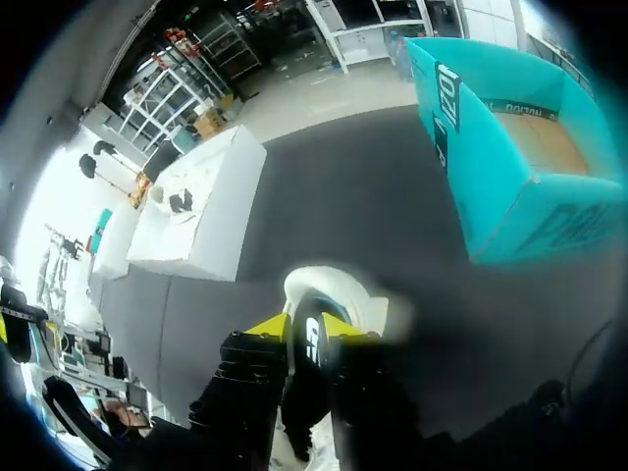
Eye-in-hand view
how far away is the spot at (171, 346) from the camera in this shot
Around 34.0 cm

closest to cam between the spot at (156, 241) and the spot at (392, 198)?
The spot at (392, 198)

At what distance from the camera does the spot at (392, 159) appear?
Around 28.5 cm

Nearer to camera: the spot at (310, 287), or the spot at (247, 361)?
The spot at (247, 361)

